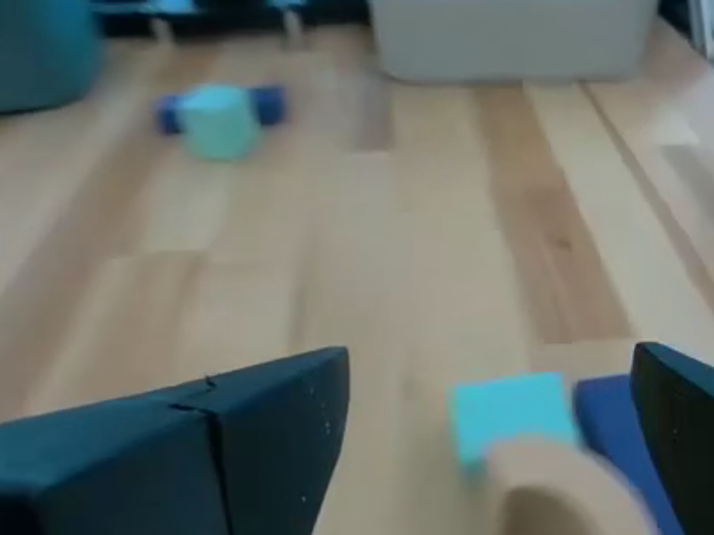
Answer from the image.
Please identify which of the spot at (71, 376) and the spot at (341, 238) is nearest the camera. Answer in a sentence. Between the spot at (71, 376) and the spot at (341, 238), the one more in the foreground is the spot at (71, 376).
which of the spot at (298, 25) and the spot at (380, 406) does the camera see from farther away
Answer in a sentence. Of the spot at (298, 25) and the spot at (380, 406), the one with the larger depth is the spot at (298, 25).
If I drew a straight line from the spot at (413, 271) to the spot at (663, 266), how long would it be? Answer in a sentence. From the spot at (413, 271) to the spot at (663, 266) it is 10.9 cm.
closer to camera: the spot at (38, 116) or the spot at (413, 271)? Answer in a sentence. The nearer to the camera, of the spot at (38, 116) and the spot at (413, 271), is the spot at (413, 271).
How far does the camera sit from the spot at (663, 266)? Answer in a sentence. From the lens, the spot at (663, 266) is about 23.3 cm away.
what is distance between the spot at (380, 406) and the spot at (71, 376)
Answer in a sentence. The Euclidean distance from the spot at (380, 406) to the spot at (71, 376) measures 11.6 cm.
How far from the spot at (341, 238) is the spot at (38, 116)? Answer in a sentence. The straight-line distance between the spot at (38, 116) and the spot at (341, 238) is 25.3 cm.
